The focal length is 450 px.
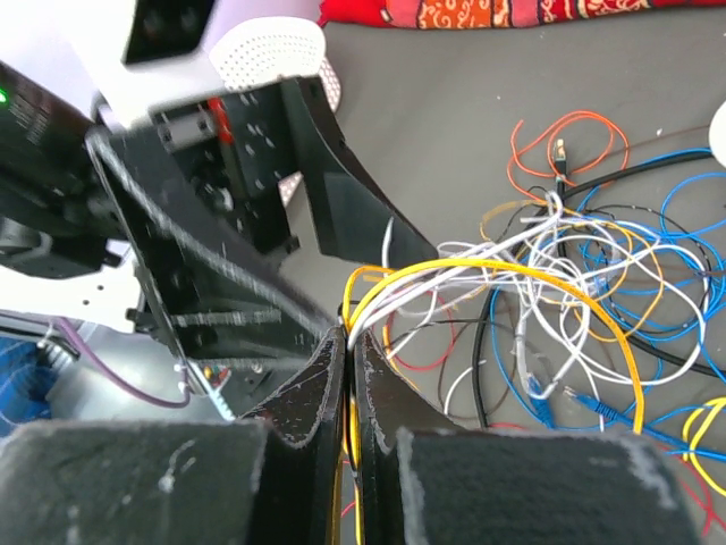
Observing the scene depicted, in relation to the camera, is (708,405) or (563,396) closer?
(708,405)

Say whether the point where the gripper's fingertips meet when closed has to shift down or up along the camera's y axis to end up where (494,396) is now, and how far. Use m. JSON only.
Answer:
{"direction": "down", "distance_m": 0.092}

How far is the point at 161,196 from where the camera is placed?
15.5 centimetres

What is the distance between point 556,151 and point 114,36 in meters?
0.407

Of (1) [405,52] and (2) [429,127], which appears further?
(1) [405,52]

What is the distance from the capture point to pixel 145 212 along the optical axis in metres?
0.165

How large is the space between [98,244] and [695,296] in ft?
1.457

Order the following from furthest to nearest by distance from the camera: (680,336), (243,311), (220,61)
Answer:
(220,61) → (680,336) → (243,311)

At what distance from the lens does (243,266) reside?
163 mm

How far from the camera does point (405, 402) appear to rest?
0.085m

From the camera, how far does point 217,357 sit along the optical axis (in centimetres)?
19.2

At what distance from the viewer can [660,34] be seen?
436 mm

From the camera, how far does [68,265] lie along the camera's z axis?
0.903ft

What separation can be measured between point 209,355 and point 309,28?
53.3 centimetres

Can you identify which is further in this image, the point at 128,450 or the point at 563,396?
the point at 563,396

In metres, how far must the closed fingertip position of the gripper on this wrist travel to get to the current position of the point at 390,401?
0.065

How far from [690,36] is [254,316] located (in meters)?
0.497

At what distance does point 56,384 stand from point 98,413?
14.8 centimetres

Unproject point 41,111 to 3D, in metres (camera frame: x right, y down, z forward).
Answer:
(-0.144, -0.074, 0.197)

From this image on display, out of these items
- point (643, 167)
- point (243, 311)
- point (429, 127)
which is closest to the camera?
point (243, 311)

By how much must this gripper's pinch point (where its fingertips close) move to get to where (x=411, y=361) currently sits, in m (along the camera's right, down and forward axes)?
(0.054, 0.069, 0.314)

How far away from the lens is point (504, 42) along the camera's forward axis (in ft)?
1.725

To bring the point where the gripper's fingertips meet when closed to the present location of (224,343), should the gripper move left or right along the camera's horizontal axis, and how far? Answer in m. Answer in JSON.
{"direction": "left", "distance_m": 0.057}

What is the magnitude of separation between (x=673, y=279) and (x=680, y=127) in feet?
0.483

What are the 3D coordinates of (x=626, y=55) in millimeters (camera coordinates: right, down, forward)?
(269, -225, 447)

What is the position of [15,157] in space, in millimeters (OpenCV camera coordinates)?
(-153, -52, 193)

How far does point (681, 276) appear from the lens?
363 millimetres
